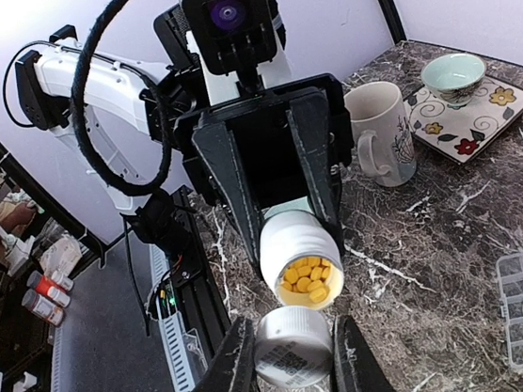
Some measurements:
(1) Which direction, left or right from the camera's perspective, does the pill bottle at 293,236 travel if someone pushes it directly away from the mug?
Solution: Left.
(2) For a person standing opposite the camera and facing it, which side of the mug is the cap at 293,340 on from their point of view, right or left?
Solution: Right.
(3) Assuming identical actual sizes, which would cover fewer pixels: the mug or the cap at 293,340?
Solution: The mug.
